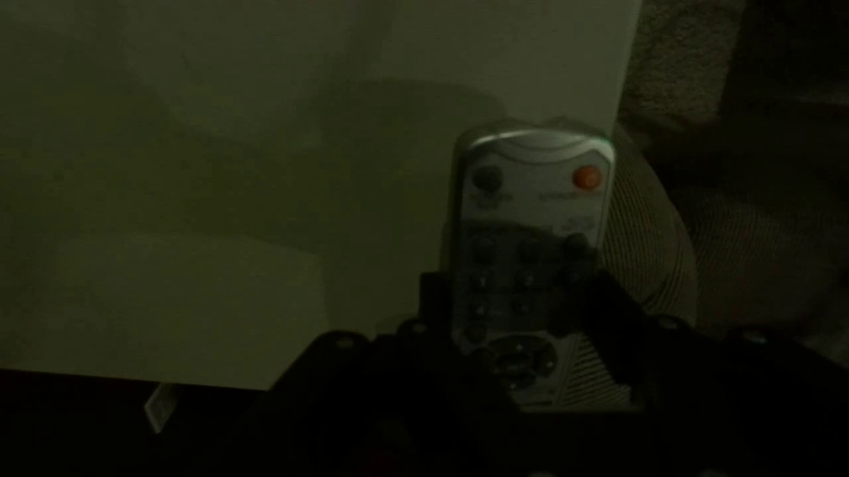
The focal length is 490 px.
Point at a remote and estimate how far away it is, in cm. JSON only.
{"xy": [532, 191], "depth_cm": 14.3}
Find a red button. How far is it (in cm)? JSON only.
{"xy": [587, 174], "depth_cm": 14.1}
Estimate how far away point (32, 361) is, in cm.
26.0
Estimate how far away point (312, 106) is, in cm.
17.1
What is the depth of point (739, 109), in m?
0.85
